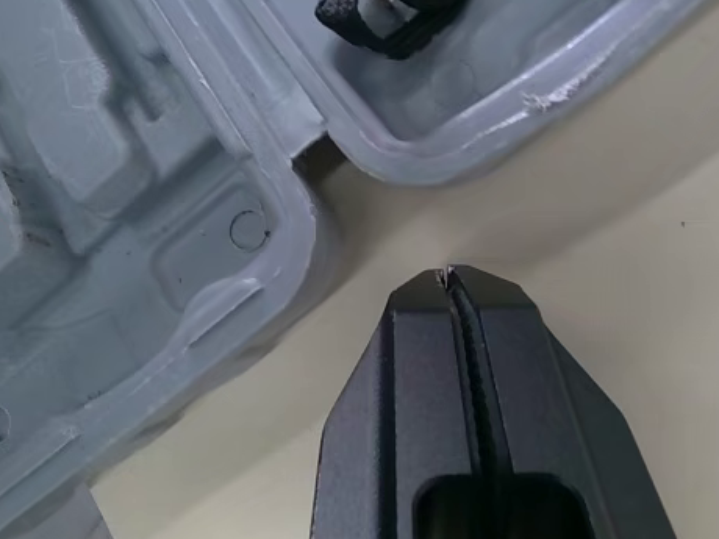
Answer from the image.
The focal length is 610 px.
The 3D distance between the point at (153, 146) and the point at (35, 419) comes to 6 cm.
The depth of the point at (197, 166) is 12 cm.
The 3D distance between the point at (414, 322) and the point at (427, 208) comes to 4 cm.
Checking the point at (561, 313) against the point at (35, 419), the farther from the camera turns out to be the point at (35, 419).
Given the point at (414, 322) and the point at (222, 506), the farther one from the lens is the point at (222, 506).
